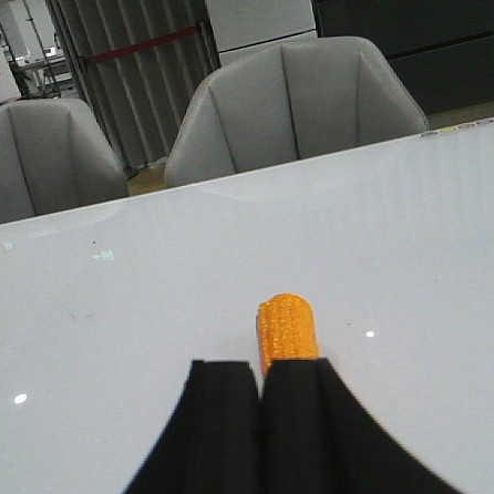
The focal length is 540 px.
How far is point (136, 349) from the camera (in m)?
0.492
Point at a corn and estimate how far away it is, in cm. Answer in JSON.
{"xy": [287, 329], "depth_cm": 38.9}
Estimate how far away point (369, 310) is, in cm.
46.2
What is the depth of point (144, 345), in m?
0.496
